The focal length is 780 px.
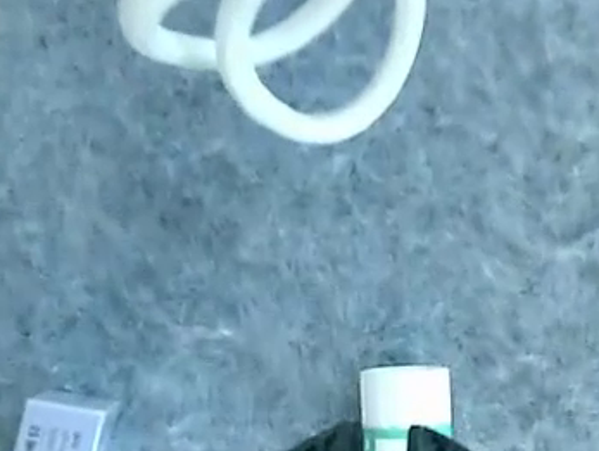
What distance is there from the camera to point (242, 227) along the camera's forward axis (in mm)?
180

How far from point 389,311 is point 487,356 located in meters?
0.03

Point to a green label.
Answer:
(403, 410)

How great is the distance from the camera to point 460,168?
0.18 meters

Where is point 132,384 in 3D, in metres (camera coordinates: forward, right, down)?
(0.175, -0.036, 0.035)

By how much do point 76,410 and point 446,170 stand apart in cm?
9.5

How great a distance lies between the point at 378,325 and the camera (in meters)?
0.18

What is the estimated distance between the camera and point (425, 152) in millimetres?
182

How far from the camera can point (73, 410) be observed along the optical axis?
16.0 centimetres

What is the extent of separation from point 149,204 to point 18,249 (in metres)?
0.03

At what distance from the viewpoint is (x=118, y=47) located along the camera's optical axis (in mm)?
185

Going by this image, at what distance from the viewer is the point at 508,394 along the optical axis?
174mm

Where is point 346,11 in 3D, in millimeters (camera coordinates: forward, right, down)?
(187, 11, -49)

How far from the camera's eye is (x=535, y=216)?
180 millimetres
